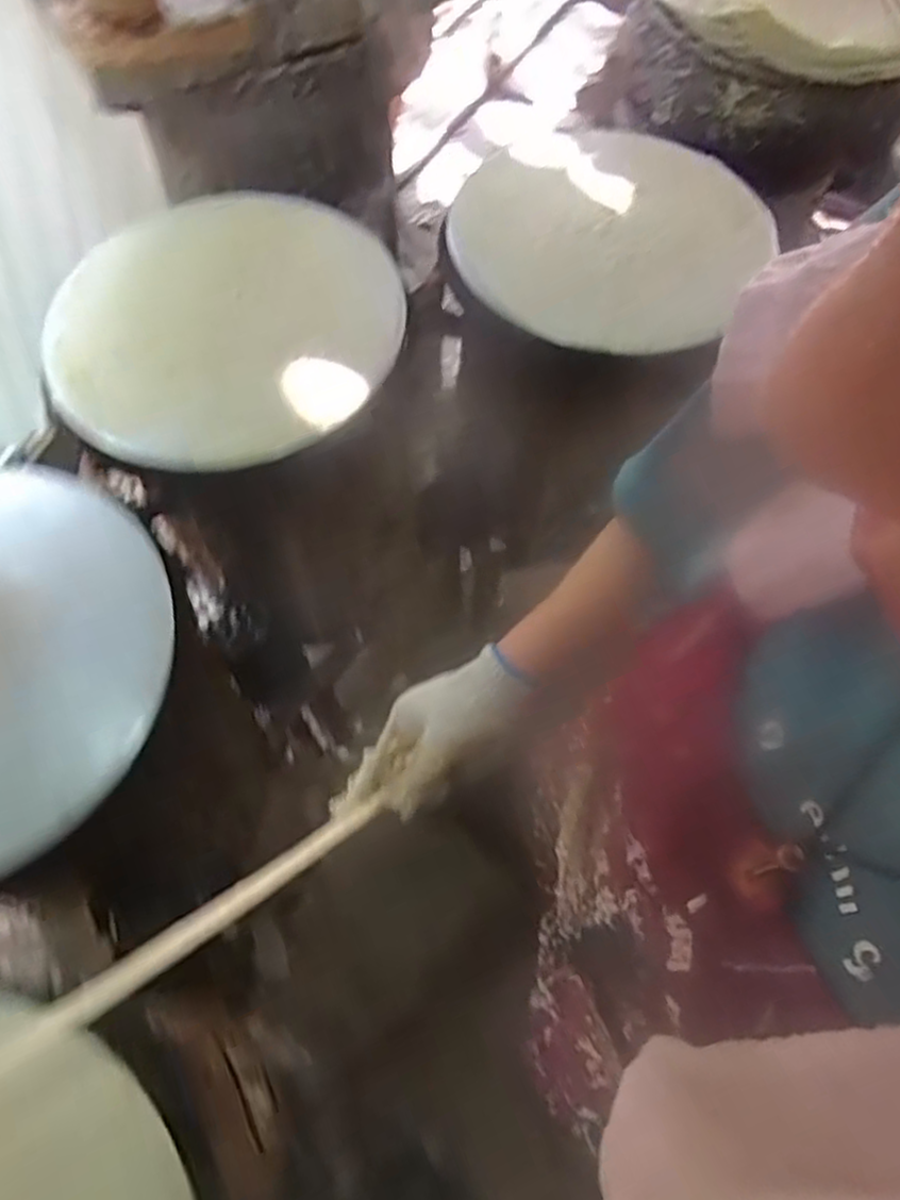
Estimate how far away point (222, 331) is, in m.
0.80
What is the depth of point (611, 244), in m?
0.90
